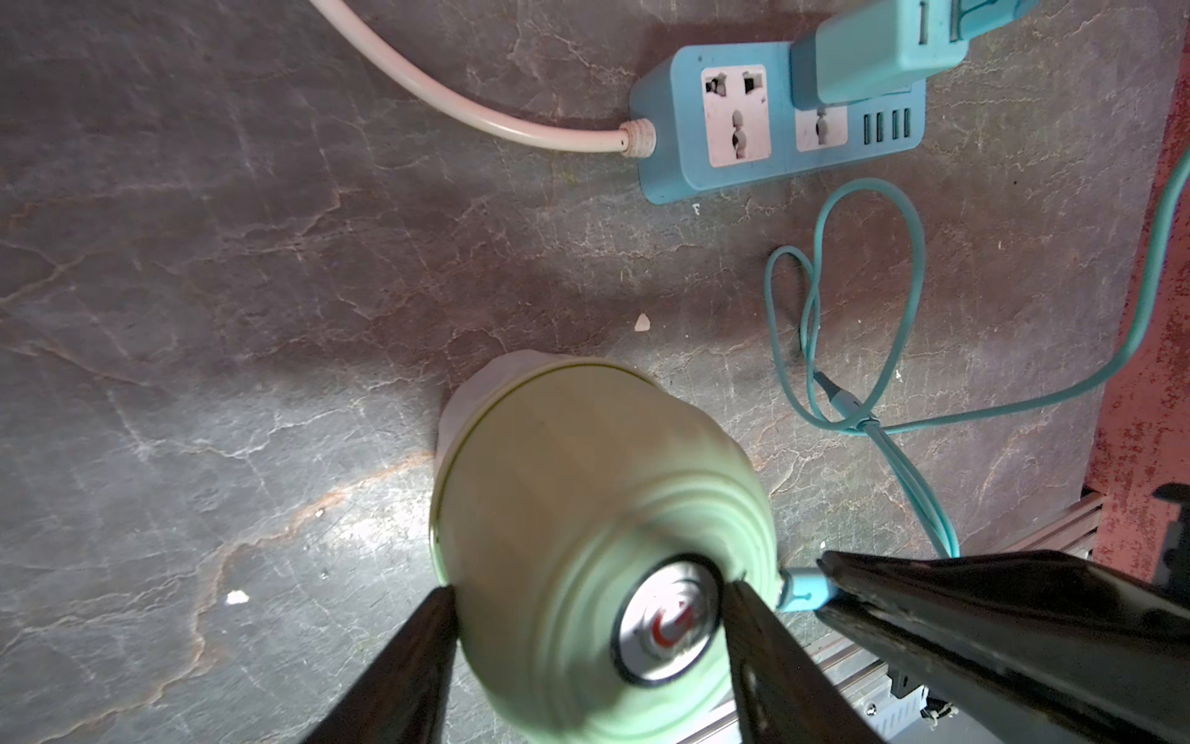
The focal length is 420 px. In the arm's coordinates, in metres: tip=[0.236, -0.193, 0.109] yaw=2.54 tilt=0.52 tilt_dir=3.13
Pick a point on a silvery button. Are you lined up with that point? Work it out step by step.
Silvery button: at (666, 622)
Where the gripper would land: (590, 606)
Gap right in the picture ≈ 0.011 m
Gap up in the picture ≈ 0.002 m
Picture right, in the arm's axes = (cos(yaw), sin(yaw)) = (cos(2.54), sin(2.54)) = (-0.824, 0.566)
Picture up, in the arm's axes = (-sin(yaw), cos(yaw)) = (-0.566, -0.824)
Move = gap right * picture right + gap up * picture up = 0.011 * (-0.824, 0.566) + 0.002 * (-0.566, -0.824) = (-0.010, 0.005) m
Goal = tip + move = (0.236, -0.193) + (-0.010, 0.005) = (0.226, -0.188) m
Length of the move = sqrt((-0.010)^2 + 0.005^2) = 0.011 m
Lined up (within 0.02 m)? 0.011 < 0.02, so yes
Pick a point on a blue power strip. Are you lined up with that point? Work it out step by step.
Blue power strip: at (781, 169)
Where the gripper would land: (590, 606)
Gap right in the picture ≈ 0.126 m
Gap up in the picture ≈ 0.115 m
Picture right, in the arm's axes = (cos(yaw), sin(yaw)) = (cos(2.54), sin(2.54)) = (-0.824, 0.566)
Picture up, in the arm's axes = (-sin(yaw), cos(yaw)) = (-0.566, -0.824)
Move = gap right * picture right + gap up * picture up = 0.126 * (-0.824, 0.566) + 0.115 * (-0.566, -0.824) = (-0.169, -0.023) m
Goal = tip + move = (0.236, -0.193) + (-0.169, -0.023) = (0.067, -0.216) m
Length of the move = sqrt((-0.169)^2 + (-0.023)^2) = 0.171 m
Lined up (within 0.02 m)? 0.171 >= 0.02, so no
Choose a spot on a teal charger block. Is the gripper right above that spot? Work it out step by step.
Teal charger block: at (882, 57)
Where the gripper would land: (590, 606)
Gap right in the picture ≈ 0.128 m
Gap up in the picture ≈ 0.141 m
Picture right, in the arm's axes = (cos(yaw), sin(yaw)) = (cos(2.54), sin(2.54)) = (-0.824, 0.566)
Picture up, in the arm's axes = (-sin(yaw), cos(yaw)) = (-0.566, -0.824)
Move = gap right * picture right + gap up * picture up = 0.128 * (-0.824, 0.566) + 0.141 * (-0.566, -0.824) = (-0.185, -0.044) m
Goal = tip + move = (0.236, -0.193) + (-0.185, -0.044) = (0.051, -0.237) m
Length of the move = sqrt((-0.185)^2 + (-0.044)^2) = 0.190 m
Lined up (within 0.02 m)? 0.190 >= 0.02, so no
